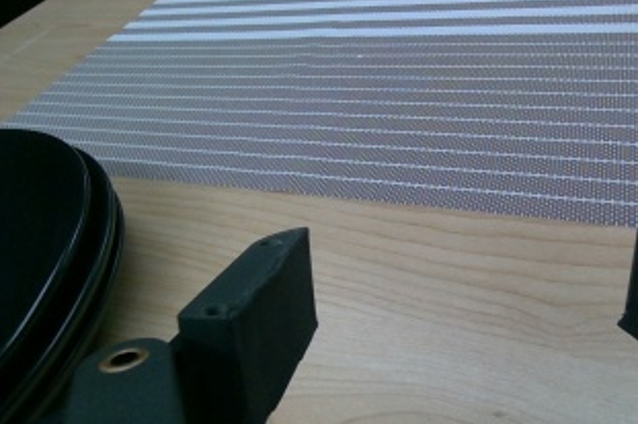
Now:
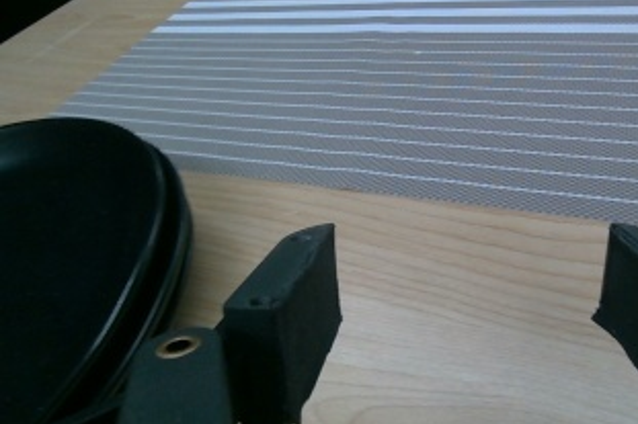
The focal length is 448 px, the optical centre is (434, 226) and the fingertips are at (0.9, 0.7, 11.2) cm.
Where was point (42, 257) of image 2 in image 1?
out of view
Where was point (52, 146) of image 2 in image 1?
out of view
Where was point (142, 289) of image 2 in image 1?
[61, 291]
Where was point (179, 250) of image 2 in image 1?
[104, 253]
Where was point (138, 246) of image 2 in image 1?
[60, 249]
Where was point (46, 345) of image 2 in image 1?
out of view
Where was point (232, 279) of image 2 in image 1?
[168, 281]
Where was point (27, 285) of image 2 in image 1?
out of view
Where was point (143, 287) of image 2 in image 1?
[62, 289]
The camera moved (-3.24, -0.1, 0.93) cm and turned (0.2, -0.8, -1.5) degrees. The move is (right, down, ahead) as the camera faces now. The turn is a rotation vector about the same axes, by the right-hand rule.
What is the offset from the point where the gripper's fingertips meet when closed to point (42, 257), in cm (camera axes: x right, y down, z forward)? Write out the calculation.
Match in image 1: out of view, so can't triangulate
Depth by eye ≈ 18.9 cm
Right of the camera ≈ -16.7 cm
Down from the camera ≈ 1.3 cm
From the fingertips = (right, down, depth) - fingertips = (-16.7, 1.3, 18.9) - (0.9, 0.7, 11.2) = (-17.6, 0.6, 7.7) cm
Between the fingers? no
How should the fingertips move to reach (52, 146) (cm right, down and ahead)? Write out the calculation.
Match in image 1: out of view, so can't triangulate
Depth by eye ≈ 22.0 cm
Right of the camera ≈ -19.0 cm
Down from the camera ≈ -4.0 cm
From the fingertips = (right, down, depth) - fingertips = (-19.0, -4.0, 22.0) - (0.9, 0.7, 11.2) = (-19.9, -4.7, 10.8) cm
Between the fingers? no
